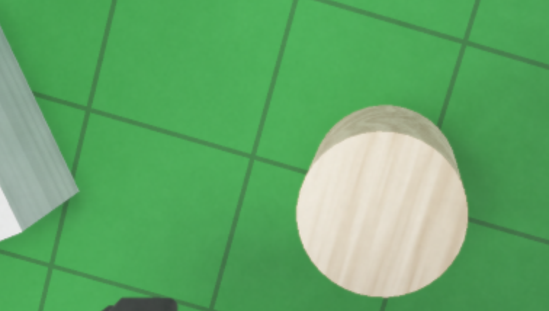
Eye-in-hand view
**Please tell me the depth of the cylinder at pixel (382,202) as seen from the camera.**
18.5 cm

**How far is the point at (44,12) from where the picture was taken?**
22.3 cm

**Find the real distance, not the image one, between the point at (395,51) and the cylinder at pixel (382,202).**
4.5 cm

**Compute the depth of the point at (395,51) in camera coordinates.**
21.3 cm

